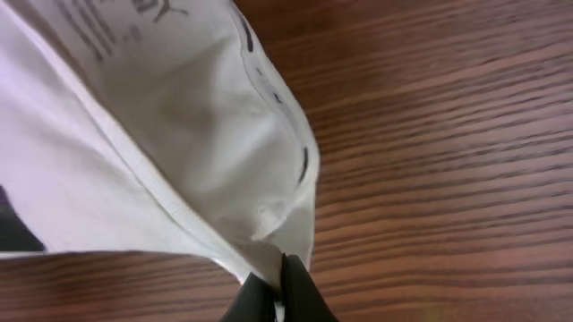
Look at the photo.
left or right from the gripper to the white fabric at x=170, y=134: Left.
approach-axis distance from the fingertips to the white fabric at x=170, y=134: 7.0 cm.
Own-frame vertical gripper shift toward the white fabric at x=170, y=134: Up.
